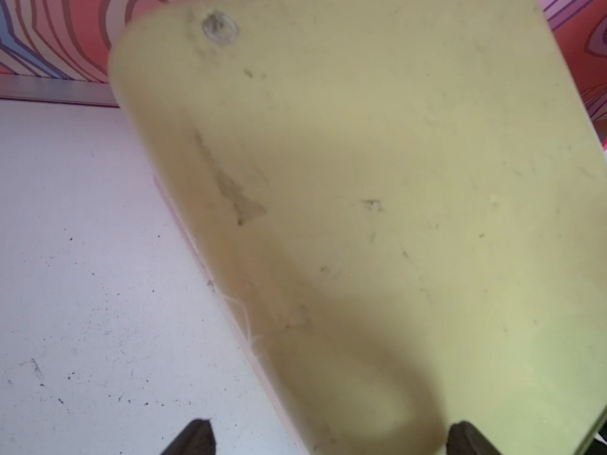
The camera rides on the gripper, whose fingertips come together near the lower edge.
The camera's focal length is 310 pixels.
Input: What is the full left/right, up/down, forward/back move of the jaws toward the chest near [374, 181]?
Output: right by 1 centimetre / up by 6 centimetres / forward by 4 centimetres
